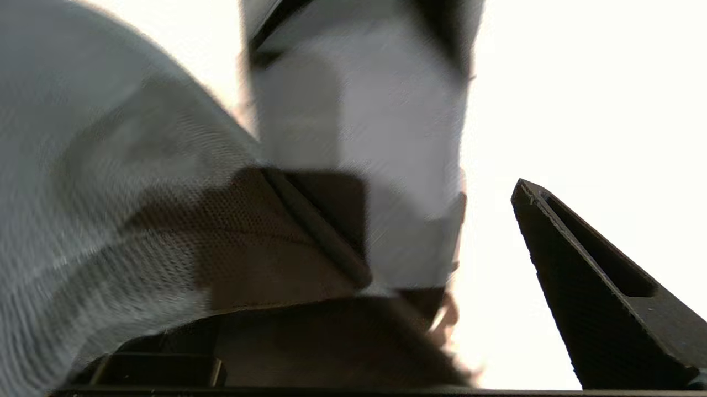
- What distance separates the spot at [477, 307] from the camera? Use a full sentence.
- The distance between the lens and the spot at [477, 307] is 16.9 centimeters.
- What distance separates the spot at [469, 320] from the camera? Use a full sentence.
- The distance between the lens and the spot at [469, 320] is 17.0 centimeters.
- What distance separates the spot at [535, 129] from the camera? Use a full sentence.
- The distance between the lens and the spot at [535, 129] is 15.3 centimeters.
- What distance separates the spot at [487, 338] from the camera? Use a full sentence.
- The distance between the lens and the spot at [487, 338] is 17.3 centimeters.
